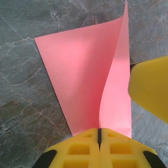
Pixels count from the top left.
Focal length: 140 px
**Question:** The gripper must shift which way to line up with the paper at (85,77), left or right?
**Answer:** left

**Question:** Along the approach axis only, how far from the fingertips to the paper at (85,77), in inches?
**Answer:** ~0.9 in

